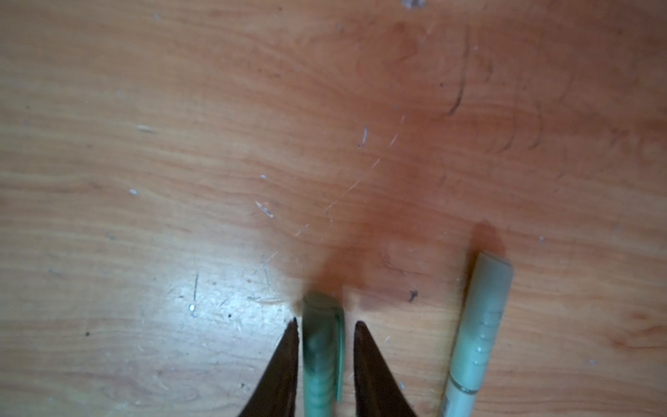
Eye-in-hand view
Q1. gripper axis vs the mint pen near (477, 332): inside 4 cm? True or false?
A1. false

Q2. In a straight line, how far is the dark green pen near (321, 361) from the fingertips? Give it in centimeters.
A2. 0.9 cm

